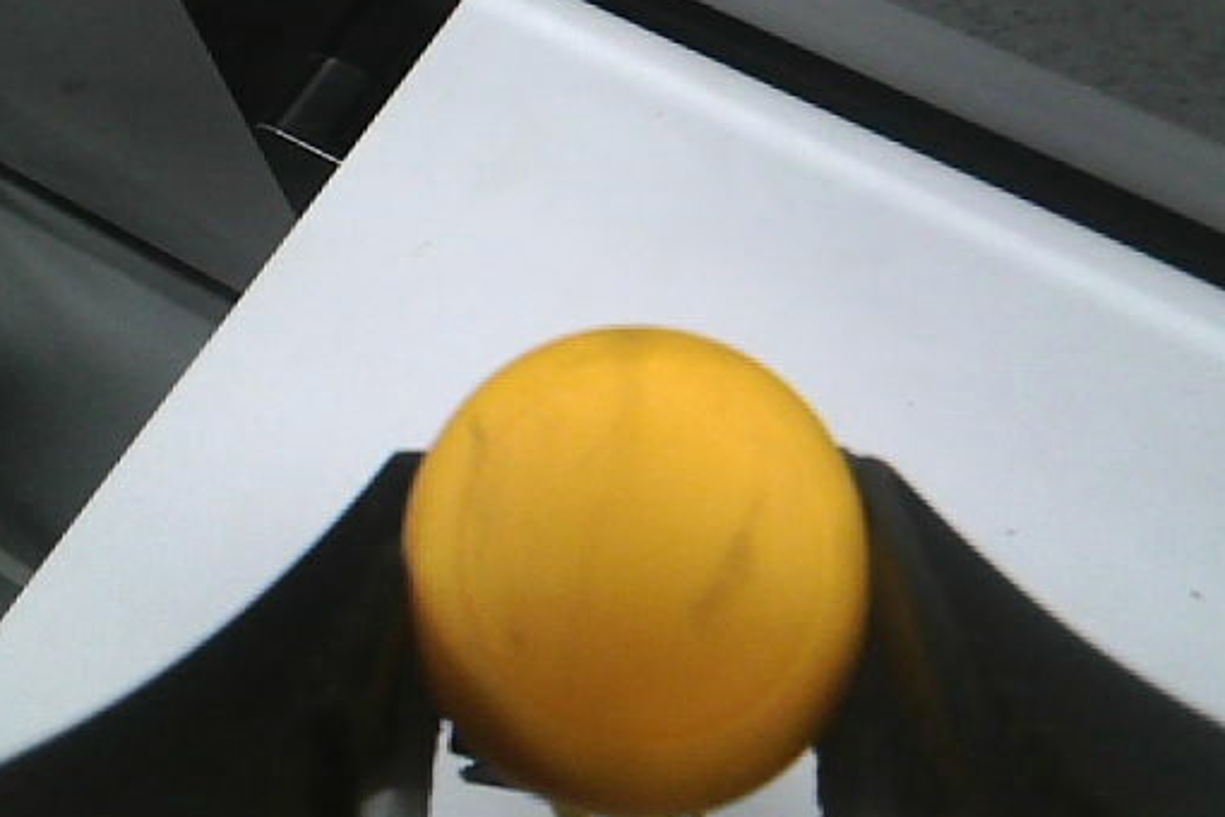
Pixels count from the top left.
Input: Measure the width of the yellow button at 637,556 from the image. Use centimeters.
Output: 3.8cm
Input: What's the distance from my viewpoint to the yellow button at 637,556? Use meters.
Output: 0.097m
